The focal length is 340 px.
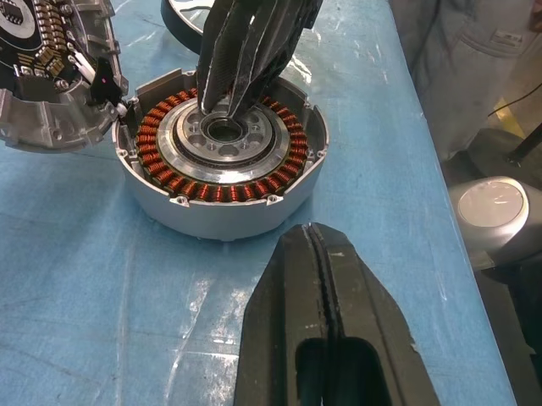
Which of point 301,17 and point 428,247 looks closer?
point 301,17

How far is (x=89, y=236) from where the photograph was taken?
0.465 feet

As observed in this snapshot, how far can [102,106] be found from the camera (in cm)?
13.3

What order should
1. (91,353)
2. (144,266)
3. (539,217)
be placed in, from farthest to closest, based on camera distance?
(539,217)
(144,266)
(91,353)

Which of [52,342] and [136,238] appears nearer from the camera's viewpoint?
[52,342]

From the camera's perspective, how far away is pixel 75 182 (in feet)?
0.515

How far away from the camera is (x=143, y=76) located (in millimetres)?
211

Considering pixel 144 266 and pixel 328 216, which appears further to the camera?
pixel 328 216

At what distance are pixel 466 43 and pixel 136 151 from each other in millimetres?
605

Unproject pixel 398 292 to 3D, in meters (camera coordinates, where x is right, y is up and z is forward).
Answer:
(0.057, -0.037, 0.147)

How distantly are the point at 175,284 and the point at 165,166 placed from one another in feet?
0.160

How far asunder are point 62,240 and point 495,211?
0.338 m

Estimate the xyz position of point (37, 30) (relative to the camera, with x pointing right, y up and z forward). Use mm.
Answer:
(-81, 62, 115)

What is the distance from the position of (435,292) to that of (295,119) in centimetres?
10.4

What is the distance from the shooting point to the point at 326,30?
0.281 metres

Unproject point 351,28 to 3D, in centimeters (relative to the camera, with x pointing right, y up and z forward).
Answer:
(7.1, 15.8, 28.9)

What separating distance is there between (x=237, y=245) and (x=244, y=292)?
22 millimetres

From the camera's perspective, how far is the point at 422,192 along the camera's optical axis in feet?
0.607

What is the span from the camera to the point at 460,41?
21.48 inches

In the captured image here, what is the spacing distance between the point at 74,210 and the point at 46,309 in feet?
0.147

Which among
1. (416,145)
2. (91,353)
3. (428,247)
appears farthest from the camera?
(416,145)

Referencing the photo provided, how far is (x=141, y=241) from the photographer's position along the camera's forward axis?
14.4 centimetres

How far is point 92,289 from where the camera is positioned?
5.07 inches
